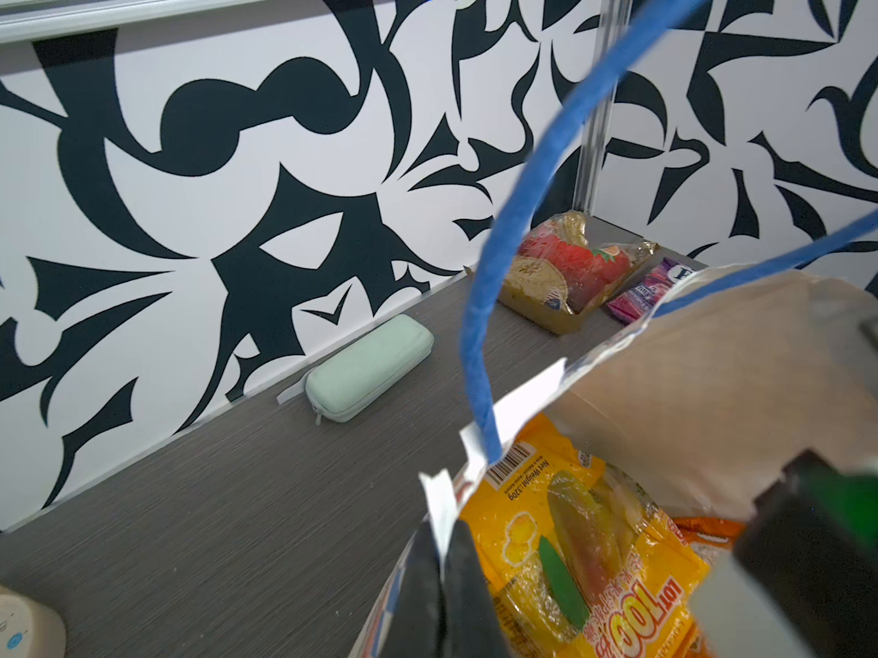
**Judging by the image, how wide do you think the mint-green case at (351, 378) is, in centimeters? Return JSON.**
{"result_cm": 7.6}

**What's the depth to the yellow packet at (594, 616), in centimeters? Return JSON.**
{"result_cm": 26.9}

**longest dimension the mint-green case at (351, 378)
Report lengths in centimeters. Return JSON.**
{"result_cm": 17.6}

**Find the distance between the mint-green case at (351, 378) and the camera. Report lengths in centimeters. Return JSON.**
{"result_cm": 48.8}

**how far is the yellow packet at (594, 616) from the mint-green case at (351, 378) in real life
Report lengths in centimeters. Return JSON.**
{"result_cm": 33.7}

